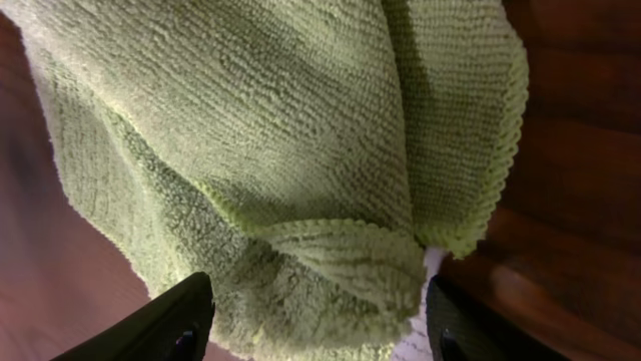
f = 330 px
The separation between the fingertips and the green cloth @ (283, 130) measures 50 millimetres.
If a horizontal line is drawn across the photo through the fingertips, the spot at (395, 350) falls below it.
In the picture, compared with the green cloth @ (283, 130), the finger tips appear lower.
